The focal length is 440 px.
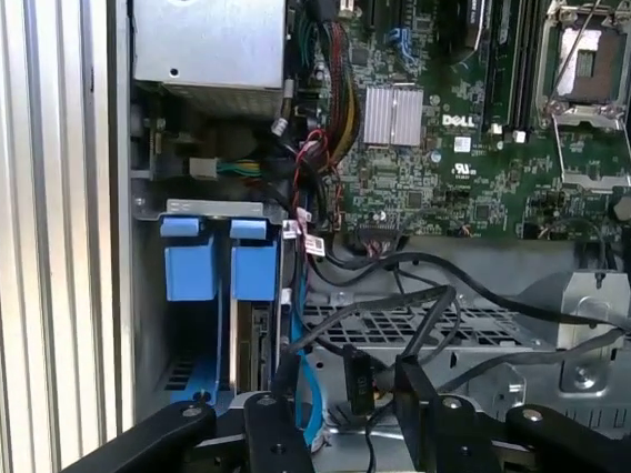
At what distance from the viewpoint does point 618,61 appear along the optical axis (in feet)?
1.14

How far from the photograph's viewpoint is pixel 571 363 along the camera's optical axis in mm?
299

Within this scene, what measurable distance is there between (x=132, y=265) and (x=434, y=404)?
0.14 meters

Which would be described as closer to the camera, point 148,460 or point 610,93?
point 148,460

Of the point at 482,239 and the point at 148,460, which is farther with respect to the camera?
the point at 482,239

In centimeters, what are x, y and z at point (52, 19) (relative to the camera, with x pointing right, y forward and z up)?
(-19.5, 32.1, 16.1)

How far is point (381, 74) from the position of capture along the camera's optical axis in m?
0.33

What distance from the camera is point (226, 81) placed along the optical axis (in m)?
0.18

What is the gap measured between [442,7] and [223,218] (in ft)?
0.77

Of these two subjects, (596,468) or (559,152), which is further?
(559,152)

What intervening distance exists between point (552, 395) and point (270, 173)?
0.24m

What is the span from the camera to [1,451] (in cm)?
36.1

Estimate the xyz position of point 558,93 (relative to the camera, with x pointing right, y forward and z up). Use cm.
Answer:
(19.2, 34.7, 11.3)

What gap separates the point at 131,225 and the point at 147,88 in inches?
2.45

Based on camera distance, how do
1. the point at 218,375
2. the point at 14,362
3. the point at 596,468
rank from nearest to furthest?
the point at 596,468, the point at 218,375, the point at 14,362

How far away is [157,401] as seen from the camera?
0.793 feet

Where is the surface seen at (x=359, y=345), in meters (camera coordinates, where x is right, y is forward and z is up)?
(0.028, 0.285, -0.071)

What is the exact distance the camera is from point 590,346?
25.8 cm

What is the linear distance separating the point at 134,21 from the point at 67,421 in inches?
13.21

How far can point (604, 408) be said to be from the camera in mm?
305

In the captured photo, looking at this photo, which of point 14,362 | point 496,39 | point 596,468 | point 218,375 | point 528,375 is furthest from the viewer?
point 14,362

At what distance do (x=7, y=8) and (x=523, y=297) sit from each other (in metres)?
0.44

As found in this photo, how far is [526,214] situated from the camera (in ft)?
1.20
